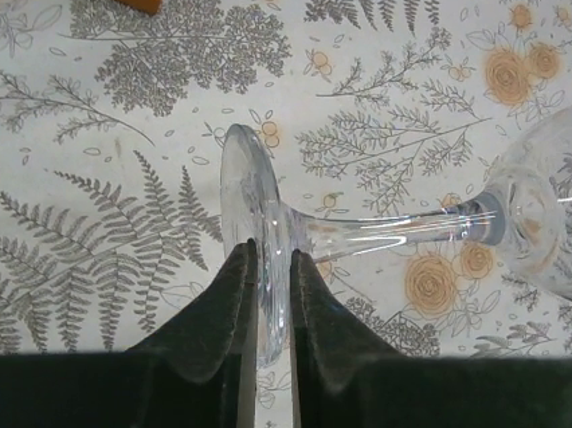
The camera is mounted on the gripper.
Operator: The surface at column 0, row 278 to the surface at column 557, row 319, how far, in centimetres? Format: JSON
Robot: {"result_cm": 36.0}
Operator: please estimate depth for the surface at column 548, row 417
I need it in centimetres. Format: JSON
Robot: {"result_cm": 3.2}
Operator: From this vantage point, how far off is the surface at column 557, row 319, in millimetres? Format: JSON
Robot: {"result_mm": 379}
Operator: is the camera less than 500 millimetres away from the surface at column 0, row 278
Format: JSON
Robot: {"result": true}
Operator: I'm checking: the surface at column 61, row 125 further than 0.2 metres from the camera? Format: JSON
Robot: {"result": true}
